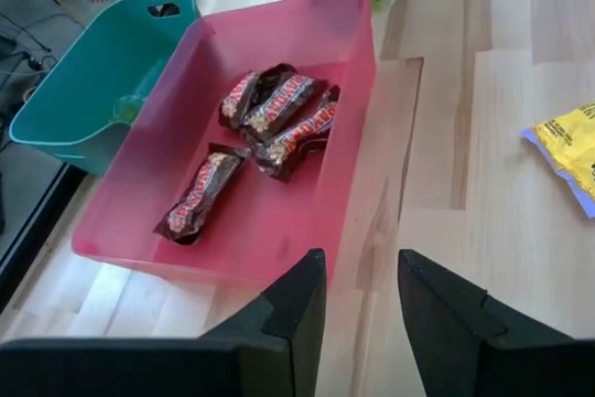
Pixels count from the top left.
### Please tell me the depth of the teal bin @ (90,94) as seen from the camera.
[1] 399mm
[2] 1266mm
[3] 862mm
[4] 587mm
[1] 399mm

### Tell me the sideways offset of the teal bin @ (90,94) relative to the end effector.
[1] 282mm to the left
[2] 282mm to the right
[1] 282mm to the left

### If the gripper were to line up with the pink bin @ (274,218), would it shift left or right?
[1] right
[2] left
[2] left

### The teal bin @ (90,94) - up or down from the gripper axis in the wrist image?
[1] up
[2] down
[1] up

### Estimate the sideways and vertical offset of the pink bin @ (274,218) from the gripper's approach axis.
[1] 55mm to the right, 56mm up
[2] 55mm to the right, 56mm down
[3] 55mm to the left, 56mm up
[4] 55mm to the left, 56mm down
[4] 55mm to the left, 56mm down

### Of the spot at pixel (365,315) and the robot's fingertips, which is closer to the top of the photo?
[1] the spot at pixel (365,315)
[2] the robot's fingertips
[2] the robot's fingertips

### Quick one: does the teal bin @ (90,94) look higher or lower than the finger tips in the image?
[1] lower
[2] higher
[2] higher

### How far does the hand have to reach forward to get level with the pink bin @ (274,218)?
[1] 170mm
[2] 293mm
[1] 170mm

